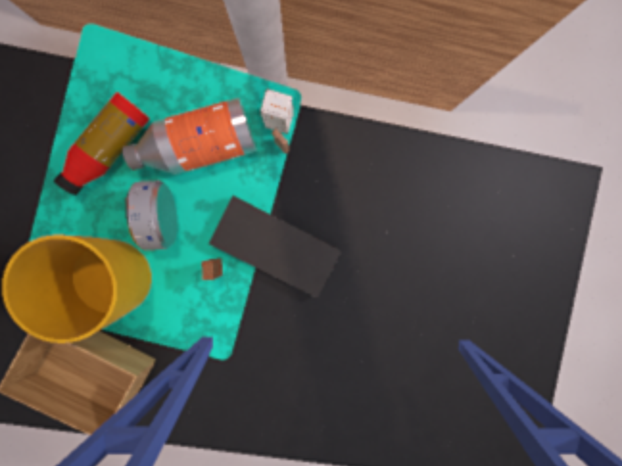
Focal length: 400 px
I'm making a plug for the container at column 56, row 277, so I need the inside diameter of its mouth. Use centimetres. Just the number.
11
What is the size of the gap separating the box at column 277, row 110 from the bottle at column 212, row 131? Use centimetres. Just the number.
2
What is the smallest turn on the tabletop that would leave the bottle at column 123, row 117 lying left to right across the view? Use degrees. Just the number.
50
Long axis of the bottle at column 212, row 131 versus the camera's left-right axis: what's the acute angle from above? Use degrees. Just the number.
17
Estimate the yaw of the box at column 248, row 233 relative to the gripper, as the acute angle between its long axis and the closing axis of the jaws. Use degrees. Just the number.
26
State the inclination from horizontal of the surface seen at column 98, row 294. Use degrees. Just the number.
0
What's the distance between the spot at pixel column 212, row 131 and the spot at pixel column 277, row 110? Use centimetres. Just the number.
8
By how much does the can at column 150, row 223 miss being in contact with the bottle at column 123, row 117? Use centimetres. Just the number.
5
